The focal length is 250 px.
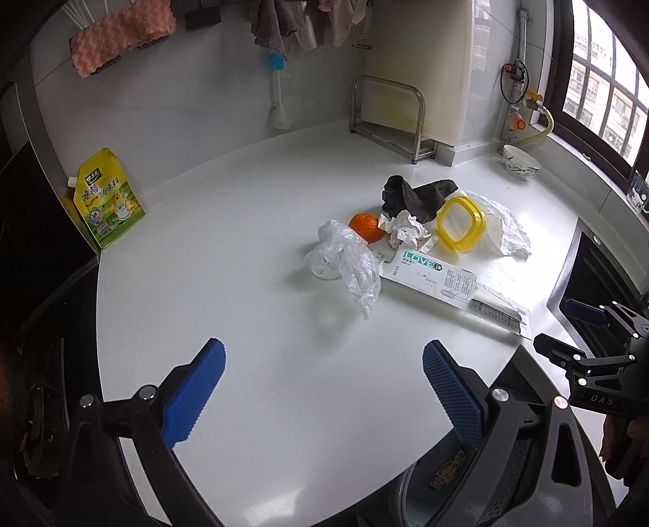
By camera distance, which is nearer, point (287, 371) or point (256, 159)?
point (287, 371)

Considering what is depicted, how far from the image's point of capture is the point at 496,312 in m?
0.239

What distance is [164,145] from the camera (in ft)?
1.194

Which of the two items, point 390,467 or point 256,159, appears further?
point 256,159

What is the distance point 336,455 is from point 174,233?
0.395 metres

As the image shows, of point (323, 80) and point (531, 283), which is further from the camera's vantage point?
point (323, 80)

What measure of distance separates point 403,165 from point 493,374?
0.423 m

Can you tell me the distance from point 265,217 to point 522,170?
60.9cm

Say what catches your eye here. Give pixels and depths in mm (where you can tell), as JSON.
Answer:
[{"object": "dark stove", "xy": [37, 284]}, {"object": "clear plastic bag", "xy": [345, 260]}, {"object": "metal rack", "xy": [390, 118], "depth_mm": 462}, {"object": "yellow-green pouch", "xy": [108, 199]}, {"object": "yellow-rimmed lid", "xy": [460, 223], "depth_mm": 307}, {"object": "white counter", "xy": [243, 284], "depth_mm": 295}]

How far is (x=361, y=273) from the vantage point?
0.251 metres

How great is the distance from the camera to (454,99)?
0.320m

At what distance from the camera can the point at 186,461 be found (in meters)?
0.164

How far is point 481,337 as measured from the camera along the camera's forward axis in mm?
240

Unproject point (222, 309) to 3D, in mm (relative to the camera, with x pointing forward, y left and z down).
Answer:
(274, 121, 44)

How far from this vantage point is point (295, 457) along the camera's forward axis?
178 millimetres

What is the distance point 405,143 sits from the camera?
481 mm

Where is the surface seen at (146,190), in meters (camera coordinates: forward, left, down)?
(0.394, 0.367, -0.168)

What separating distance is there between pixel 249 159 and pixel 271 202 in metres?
0.179
